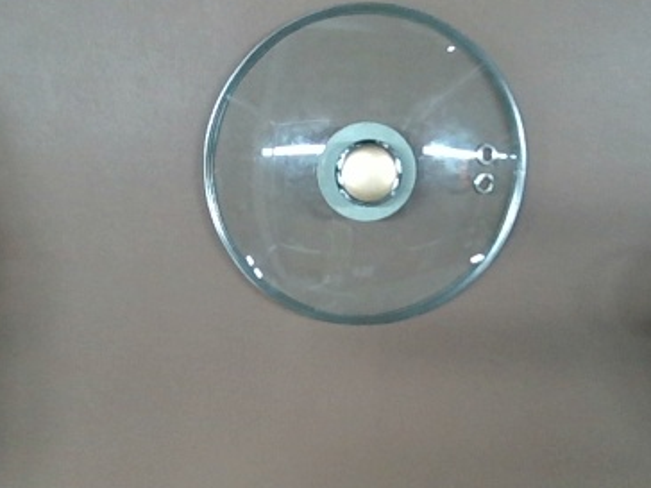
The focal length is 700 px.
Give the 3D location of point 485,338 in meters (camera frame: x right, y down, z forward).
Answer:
(0.127, 0.076, 0.555)

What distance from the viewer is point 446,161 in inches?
21.01

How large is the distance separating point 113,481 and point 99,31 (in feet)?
1.203

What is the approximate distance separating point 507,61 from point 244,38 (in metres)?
0.194

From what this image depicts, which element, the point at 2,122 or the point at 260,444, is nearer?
the point at 2,122

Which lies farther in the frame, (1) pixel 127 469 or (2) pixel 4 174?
(1) pixel 127 469

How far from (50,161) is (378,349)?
296 millimetres

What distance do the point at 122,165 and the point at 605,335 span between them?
401mm

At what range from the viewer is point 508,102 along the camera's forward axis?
0.522 meters

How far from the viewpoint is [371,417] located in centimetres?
56.5

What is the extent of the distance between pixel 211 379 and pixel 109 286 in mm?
112

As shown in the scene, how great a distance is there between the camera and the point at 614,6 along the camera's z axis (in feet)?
1.697

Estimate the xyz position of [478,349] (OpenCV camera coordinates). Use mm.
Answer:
(122, 85, 557)

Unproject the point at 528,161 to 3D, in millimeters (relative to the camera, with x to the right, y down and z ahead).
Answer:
(152, -61, 535)

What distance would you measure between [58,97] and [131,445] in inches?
11.36

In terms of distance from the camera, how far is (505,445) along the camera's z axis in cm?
57.0

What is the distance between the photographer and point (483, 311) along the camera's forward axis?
552 mm

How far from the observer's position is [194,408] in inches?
22.18

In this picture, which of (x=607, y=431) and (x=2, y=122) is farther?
(x=607, y=431)

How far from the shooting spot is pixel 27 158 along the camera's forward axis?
0.530m

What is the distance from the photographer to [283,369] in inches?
21.99
